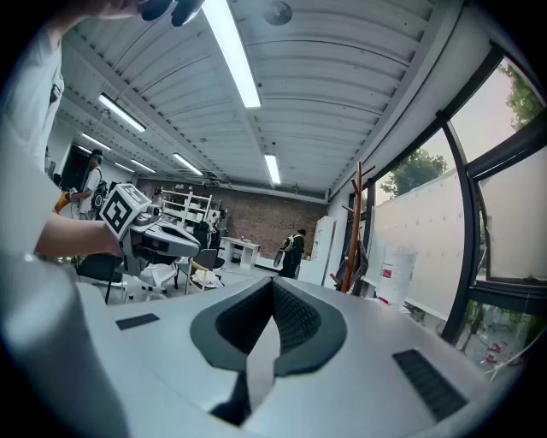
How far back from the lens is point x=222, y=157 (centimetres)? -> Around 316.0 cm.
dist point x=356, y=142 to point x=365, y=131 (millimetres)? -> Best guess: 275 mm.
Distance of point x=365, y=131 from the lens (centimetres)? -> Around 147.4 cm.
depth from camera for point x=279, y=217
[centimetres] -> It's 417.9 cm away.
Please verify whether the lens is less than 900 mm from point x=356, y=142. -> Nope.
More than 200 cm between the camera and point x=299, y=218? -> Yep.
